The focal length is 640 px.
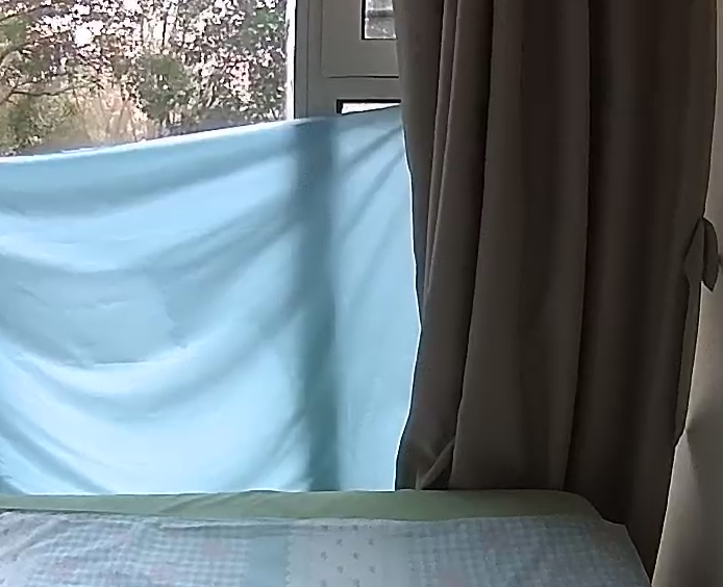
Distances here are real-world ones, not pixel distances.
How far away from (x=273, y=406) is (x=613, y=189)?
0.755 metres

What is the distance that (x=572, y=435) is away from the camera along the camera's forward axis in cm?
106.9

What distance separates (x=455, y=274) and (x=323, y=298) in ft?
1.060

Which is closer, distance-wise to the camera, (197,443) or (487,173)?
(487,173)

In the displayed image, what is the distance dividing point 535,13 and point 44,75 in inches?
36.15

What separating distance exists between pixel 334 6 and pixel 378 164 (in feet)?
1.025

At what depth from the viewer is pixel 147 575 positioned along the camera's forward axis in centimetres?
85.4

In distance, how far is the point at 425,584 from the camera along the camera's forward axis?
82.5 centimetres

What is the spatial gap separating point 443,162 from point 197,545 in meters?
0.688

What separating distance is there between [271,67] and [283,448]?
0.758 meters

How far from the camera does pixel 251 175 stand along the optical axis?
114.8 centimetres

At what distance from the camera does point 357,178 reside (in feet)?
3.767

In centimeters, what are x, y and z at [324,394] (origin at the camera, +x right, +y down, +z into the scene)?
(-7.3, 19.9, 125.2)

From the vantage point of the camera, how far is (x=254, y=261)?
3.868 ft

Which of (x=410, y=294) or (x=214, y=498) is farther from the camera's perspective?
(x=410, y=294)

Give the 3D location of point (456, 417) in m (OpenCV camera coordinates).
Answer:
(0.158, 0.205, 1.035)

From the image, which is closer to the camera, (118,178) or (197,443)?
(118,178)

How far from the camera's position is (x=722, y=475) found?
0.860 metres

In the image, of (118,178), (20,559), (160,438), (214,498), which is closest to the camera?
(20,559)

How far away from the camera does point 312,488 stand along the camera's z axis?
130.7 cm

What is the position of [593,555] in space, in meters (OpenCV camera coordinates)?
(0.353, 0.389, 0.865)

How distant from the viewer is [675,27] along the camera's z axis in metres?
0.852

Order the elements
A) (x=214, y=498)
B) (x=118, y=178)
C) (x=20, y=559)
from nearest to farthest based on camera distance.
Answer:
1. (x=20, y=559)
2. (x=214, y=498)
3. (x=118, y=178)
